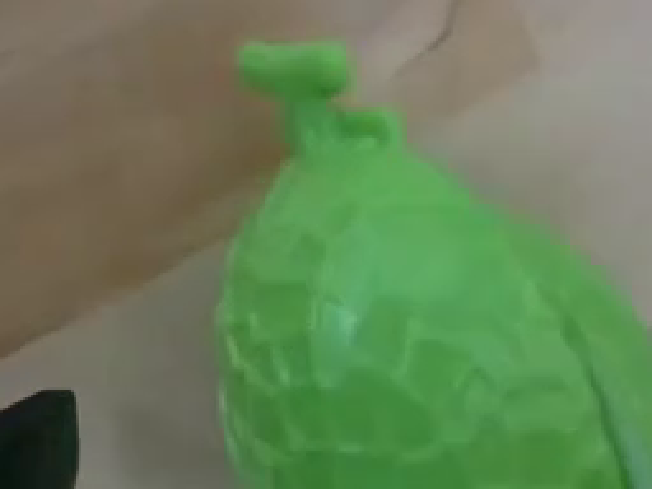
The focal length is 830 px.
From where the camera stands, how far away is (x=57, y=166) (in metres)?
0.127

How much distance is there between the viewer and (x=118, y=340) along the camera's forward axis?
0.134m

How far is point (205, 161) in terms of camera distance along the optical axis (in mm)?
131

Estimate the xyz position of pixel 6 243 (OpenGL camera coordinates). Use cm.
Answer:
(-5.0, 0.0, -12.8)

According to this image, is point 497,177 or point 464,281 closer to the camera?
point 464,281

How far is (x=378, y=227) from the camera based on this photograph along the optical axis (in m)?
0.091

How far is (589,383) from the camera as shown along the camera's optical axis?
0.292 feet

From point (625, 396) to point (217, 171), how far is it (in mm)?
71

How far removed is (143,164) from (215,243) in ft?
0.055

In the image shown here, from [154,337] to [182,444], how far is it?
0.78 inches

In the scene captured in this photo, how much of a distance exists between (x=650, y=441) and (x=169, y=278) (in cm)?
7.7

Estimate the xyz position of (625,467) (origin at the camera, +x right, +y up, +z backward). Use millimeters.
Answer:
(32, -24, -89)

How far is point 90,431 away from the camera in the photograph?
5.34 inches

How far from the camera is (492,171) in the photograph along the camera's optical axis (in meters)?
0.139

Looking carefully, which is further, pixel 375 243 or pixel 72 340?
pixel 72 340

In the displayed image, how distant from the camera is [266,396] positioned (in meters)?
0.091

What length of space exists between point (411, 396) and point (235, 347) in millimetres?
22

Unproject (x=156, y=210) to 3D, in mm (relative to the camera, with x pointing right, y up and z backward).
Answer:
(-27, 5, -131)

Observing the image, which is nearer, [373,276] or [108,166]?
[373,276]

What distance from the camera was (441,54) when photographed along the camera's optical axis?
0.433ft
